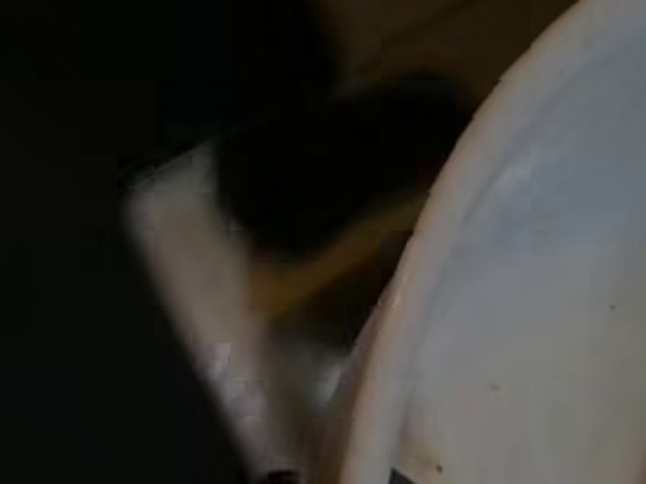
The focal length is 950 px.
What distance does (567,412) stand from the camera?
0.126 meters

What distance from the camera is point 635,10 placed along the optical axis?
100mm

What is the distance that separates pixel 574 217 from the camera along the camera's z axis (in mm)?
123

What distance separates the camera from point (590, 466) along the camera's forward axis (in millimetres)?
128

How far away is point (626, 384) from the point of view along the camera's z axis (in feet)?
0.438

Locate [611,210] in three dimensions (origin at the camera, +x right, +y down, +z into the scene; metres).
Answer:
(0.037, -0.004, 0.127)

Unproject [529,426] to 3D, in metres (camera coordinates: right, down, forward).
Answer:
(0.026, 0.024, 0.123)

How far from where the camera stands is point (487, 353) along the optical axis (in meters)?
0.119

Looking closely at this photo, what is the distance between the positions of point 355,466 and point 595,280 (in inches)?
2.54

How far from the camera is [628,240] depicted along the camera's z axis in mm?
131

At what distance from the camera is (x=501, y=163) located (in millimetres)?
85

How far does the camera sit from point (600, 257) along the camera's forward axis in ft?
0.423

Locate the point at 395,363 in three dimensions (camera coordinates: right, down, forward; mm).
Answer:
(6, 10, 77)

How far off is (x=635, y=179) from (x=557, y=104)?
0.031 meters
